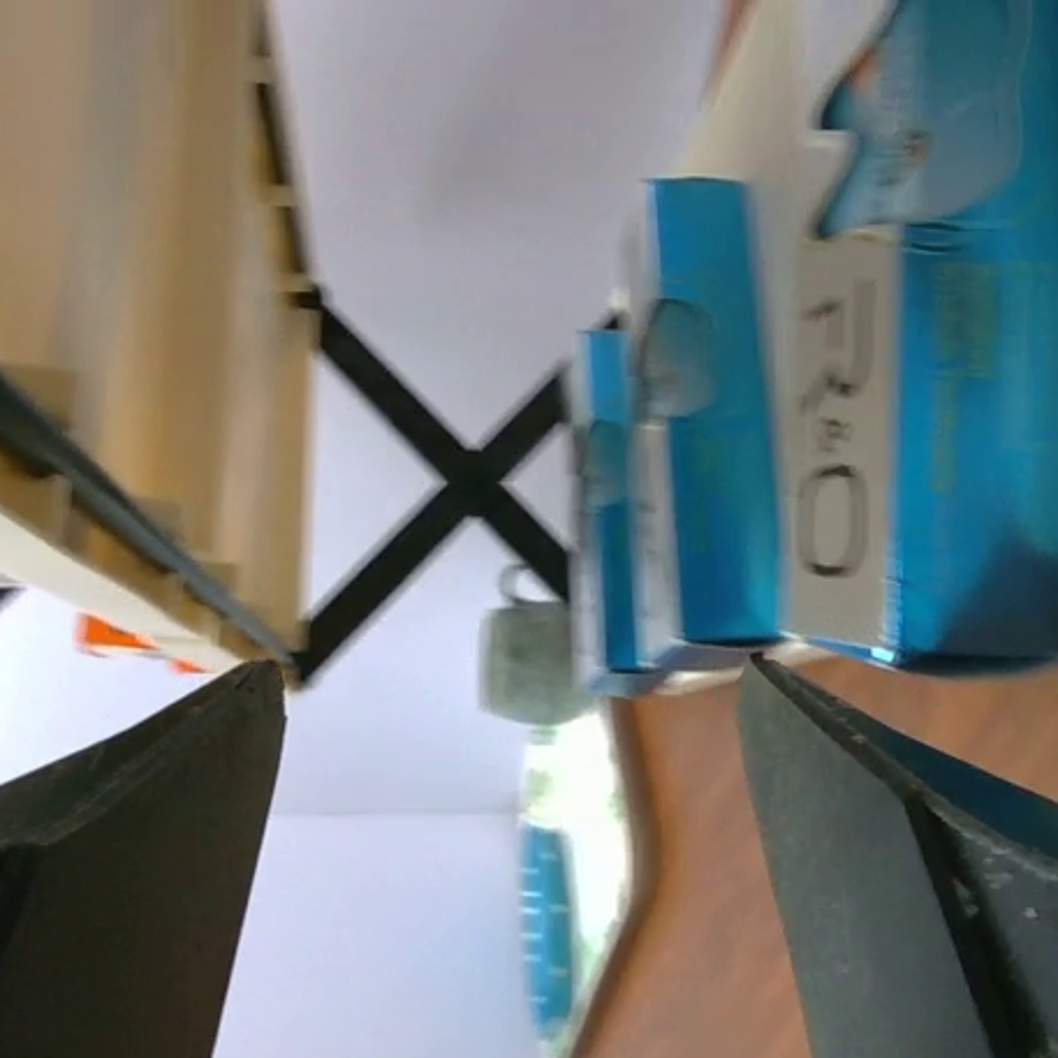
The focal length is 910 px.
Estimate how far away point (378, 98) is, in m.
0.502
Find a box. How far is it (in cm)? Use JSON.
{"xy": [707, 515], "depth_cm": 31.6}
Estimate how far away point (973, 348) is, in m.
0.172
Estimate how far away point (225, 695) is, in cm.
12.5
